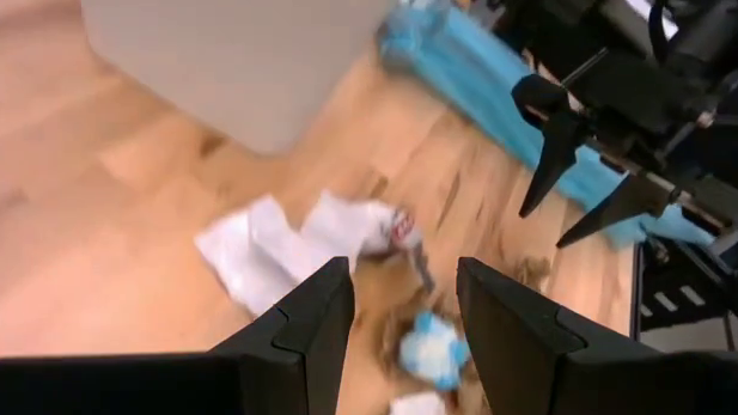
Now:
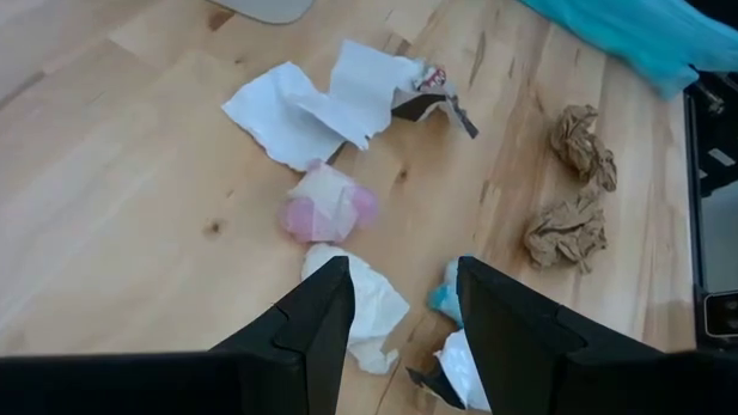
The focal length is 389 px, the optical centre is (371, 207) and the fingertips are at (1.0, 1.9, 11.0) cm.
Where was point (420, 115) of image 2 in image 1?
[385, 260]
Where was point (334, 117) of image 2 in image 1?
[298, 265]
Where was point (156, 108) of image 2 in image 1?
[128, 236]
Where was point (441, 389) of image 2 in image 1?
out of view
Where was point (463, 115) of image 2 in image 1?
[423, 266]
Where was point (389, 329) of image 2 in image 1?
out of view
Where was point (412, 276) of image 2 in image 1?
out of view
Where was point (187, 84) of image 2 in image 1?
[165, 212]
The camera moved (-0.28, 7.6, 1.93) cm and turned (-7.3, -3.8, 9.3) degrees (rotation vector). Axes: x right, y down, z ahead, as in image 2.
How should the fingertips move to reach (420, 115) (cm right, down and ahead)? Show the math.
Match in image 1: (385, 260)
Lens distortion: small
Without the rotation = (385, 260) rotated by (7.3, 3.8, -9.3) degrees = (415, 205)
Shift in y = 205 - 115 = 90 px
Pixels from centre = 205 - 207 = -2 px
Depth = (focal length × move down - pixels from centre × move ahead) / shift = (389 × 7.6 - (-2) × 1.93) / 90 = (2956.4 - (-3.86)) / 90 = 2960.26 / 90 = 32.9 cm
Right of the camera = (x - centre x) × depth / focal length = (420 - 371) × 32.9 / 389 = 4.1 cm
Down from the camera = (y - centre y) × depth / focal length = (115 - 207) × 32.9 / 389 = -7.8 cm
From the fingertips = (right, down, depth) - fingertips = (4.1, -7.8, 32.9) - (1.0, 1.9, 11.0) = (3.1, -9.7, 21.9) cm
Is that point where the fingertips would close? no
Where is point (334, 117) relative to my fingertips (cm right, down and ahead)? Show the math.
Match in image 1: (298, 265)
Lens distortion: small
Without the rotation = (298, 265) rotated by (7.3, 3.8, -9.3) degrees = (331, 224)
Shift in y = 224 - 117 = 107 px
Pixels from centre = 224 - 207 = 17 px
Depth = (focal length × move down - pixels from centre × move ahead) / shift = (389 × 7.6 - 17 × 1.93) / 107 = (2956.4 - 32.81) / 107 = 2923.59 / 107 = 27.3 cm
Right of the camera = (x - centre x) × depth / focal length = (334 - 371) × 27.3 / 389 = -2.6 cm
Down from the camera = (y - centre y) × depth / focal length = (117 - 207) × 27.3 / 389 = -6.3 cm
From the fingertips = (right, down, depth) - fingertips = (-2.6, -6.3, 27.3) - (1.0, 1.9, 11.0) = (-3.6, -8.2, 16.3) cm
Is that point where the fingertips would close? no
